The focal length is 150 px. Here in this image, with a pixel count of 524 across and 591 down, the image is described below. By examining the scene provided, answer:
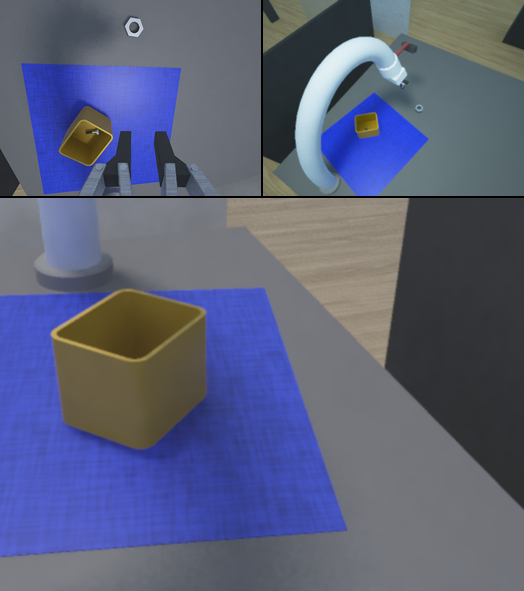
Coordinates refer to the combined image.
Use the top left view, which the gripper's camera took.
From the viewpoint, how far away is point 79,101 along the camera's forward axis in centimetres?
41.1

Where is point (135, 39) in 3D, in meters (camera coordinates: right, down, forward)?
(0.014, -0.146, 0.385)

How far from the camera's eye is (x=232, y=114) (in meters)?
0.512

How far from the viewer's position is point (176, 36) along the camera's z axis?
399 millimetres

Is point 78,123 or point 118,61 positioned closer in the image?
point 78,123

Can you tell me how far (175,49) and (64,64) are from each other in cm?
28.7

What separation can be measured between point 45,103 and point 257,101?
65.4cm

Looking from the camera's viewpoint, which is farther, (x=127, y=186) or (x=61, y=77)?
(x=61, y=77)

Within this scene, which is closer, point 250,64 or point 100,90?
point 100,90

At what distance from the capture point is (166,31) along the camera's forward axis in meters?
0.391

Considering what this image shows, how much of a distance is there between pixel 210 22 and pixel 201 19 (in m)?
0.030

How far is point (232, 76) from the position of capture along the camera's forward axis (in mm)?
466

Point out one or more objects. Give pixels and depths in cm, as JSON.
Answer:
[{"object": "bin", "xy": [88, 142], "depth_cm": 45.2}, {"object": "bolt", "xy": [93, 132], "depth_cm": 42.9}, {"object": "nut", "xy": [138, 25], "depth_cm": 36.0}]

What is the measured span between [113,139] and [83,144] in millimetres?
88

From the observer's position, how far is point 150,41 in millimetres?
392

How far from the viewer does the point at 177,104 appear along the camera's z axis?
465mm

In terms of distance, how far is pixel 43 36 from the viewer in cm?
34.9

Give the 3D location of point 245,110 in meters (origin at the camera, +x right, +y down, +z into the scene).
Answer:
(0.385, 0.042, 0.517)
